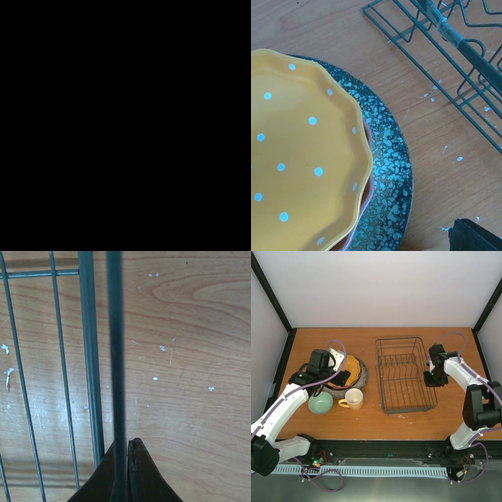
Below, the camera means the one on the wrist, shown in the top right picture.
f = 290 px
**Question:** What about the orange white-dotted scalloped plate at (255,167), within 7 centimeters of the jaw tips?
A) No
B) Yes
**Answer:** A

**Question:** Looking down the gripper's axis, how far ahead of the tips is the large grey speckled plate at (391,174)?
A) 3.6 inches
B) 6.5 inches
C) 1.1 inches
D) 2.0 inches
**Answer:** B

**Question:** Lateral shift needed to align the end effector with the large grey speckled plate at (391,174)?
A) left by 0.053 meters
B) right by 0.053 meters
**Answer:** B

